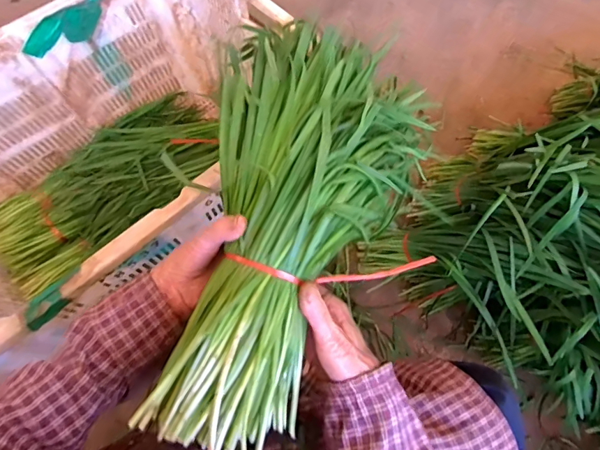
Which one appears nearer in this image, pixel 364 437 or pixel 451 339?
pixel 364 437

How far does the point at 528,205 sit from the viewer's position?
0.56m

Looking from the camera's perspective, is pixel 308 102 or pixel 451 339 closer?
pixel 308 102

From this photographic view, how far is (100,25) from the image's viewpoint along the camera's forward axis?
0.75m

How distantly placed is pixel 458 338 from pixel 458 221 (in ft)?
0.80

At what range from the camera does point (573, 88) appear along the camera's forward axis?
905 mm

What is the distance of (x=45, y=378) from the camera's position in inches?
14.26

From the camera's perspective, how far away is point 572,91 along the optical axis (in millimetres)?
903

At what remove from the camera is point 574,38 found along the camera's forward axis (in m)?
1.03

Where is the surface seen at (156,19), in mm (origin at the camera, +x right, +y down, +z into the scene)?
(-287, -420, 807)

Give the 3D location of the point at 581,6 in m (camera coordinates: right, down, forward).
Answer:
(0.834, -0.645, 1.062)

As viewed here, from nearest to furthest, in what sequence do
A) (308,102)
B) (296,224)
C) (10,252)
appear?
1. (296,224)
2. (308,102)
3. (10,252)

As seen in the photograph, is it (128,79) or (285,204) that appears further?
(128,79)

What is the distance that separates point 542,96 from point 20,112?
116.5 cm

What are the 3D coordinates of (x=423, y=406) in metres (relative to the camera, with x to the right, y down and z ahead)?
(0.131, 0.188, 0.429)

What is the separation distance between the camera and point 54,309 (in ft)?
1.62

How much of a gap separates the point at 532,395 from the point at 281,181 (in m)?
0.69

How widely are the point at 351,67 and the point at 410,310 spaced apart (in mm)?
552

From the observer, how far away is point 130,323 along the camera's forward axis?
14.63 inches

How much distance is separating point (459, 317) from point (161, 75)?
2.683 feet

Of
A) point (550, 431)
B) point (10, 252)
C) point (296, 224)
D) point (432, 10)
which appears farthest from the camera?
point (432, 10)

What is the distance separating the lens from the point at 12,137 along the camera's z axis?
2.608ft

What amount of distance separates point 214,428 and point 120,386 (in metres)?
0.13
